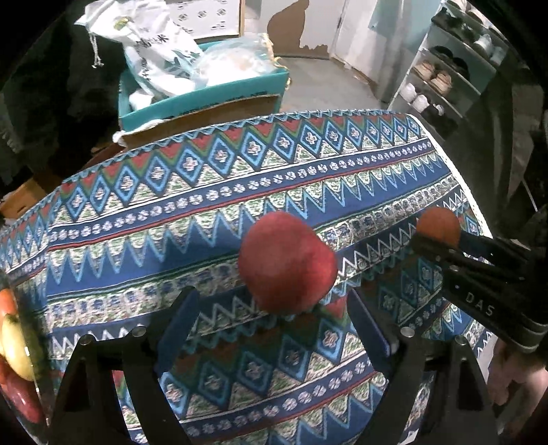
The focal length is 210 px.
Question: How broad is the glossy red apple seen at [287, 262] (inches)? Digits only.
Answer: 2.6

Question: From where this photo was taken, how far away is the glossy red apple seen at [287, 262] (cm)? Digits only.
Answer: 12.2

